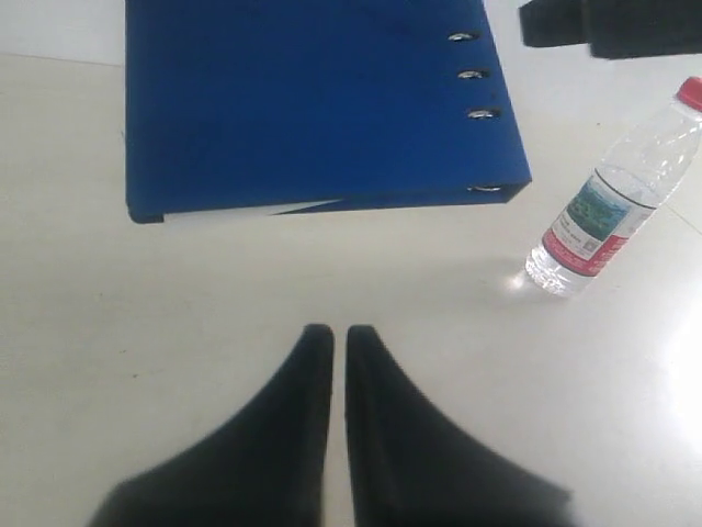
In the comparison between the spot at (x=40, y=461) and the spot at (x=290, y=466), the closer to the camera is the spot at (x=290, y=466).
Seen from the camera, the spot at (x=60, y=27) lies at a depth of fifty-four centimetres.
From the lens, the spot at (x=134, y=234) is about forty-one centimetres away.
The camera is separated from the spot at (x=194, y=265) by forty-one centimetres.
